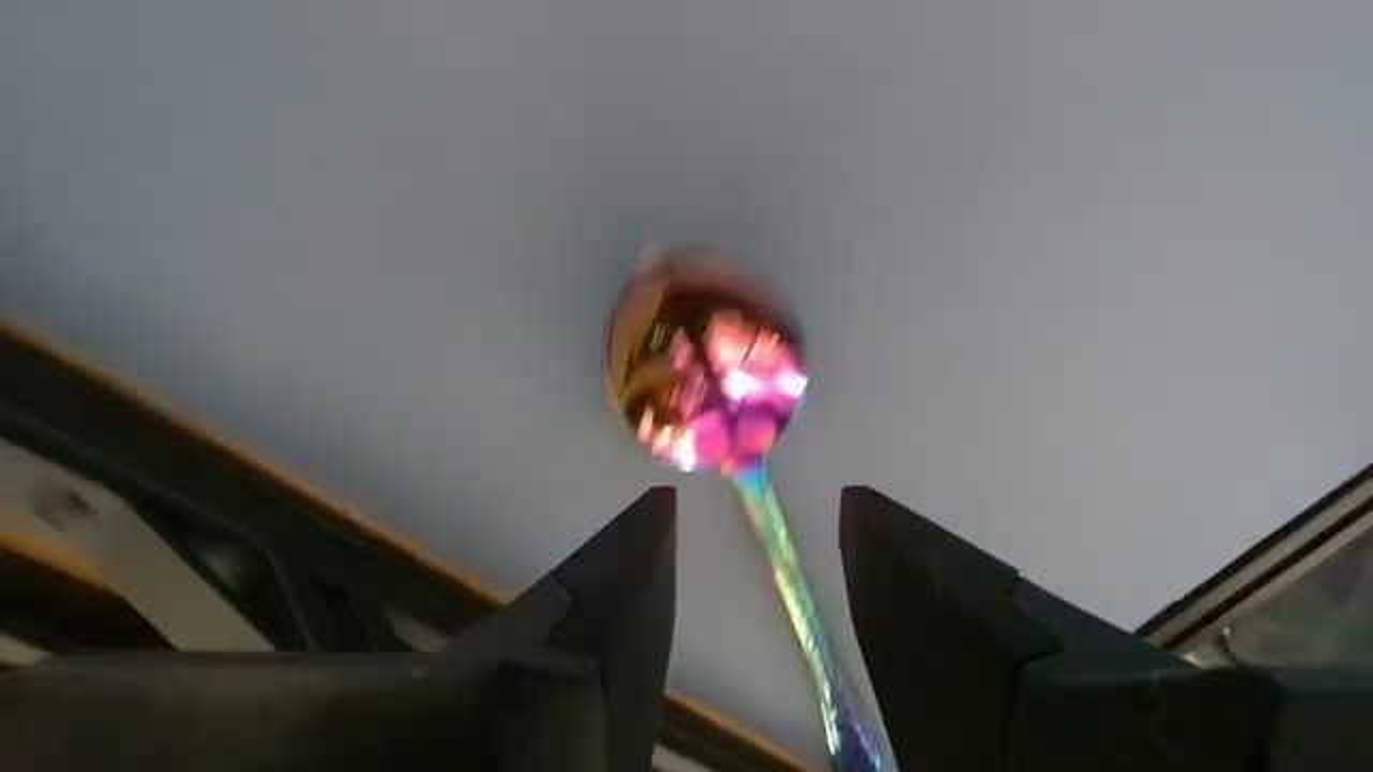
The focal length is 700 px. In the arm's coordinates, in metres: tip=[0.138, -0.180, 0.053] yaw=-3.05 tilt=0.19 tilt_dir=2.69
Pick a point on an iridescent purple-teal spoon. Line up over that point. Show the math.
Iridescent purple-teal spoon: at (719, 408)
Spot straight below the gripper: (697, 369)
Error right in the picture ~ 0.006 m
Error up in the picture ~ -0.011 m
Picture right, in the arm's axes = (cos(yaw), sin(yaw)) = (cos(-3.05), sin(-3.05)) = (-0.996, -0.091)
Picture up, in the arm's axes = (-sin(yaw), cos(yaw)) = (0.091, -0.996)
Move = error right * picture right + error up * picture up = 0.006 * (-0.996, -0.091) + (-0.011) * (0.091, -0.996) = (-0.007, 0.010) m
Goal = tip + move = (0.138, -0.180) + (-0.007, 0.010) = (0.131, -0.170) m
Distance to move = sqrt((-0.007)**2 + 0.010**2) = 0.012 m
Already lined up (within 0.02 m)? 0.012 < 0.02, so yes
